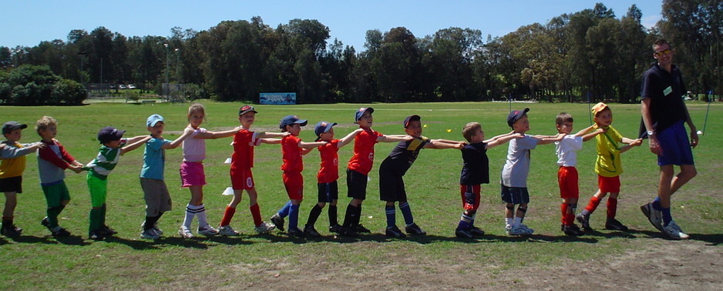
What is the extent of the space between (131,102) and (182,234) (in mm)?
77712

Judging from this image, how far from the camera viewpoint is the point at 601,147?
23.2 feet

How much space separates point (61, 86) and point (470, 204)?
72.3 m

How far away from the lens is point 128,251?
6.15m

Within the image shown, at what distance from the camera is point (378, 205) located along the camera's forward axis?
8.90 m

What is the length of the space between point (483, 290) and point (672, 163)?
3.46 m

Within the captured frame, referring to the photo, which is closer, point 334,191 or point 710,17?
point 334,191

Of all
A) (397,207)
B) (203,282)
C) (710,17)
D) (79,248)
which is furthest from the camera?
(710,17)

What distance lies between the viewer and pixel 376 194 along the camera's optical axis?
9938 mm

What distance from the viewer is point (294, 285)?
16.3 ft

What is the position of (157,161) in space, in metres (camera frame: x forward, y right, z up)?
(6.75, -2.63, -0.20)

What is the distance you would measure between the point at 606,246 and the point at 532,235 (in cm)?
92

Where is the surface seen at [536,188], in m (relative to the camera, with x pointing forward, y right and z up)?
(10.22, 3.43, -0.85)

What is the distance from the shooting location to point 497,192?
9.87m

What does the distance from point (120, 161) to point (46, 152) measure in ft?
30.3

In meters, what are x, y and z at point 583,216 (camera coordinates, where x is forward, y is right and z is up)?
(7.07, 3.00, -0.96)

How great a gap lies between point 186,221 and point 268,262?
5.86 ft

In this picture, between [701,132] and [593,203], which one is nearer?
[593,203]

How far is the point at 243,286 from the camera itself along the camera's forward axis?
494 centimetres

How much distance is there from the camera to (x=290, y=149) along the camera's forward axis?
684 cm

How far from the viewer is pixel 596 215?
26.1 feet

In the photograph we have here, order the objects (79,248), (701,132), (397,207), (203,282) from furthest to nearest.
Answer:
(701,132), (397,207), (79,248), (203,282)

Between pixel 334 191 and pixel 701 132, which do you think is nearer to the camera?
pixel 334 191
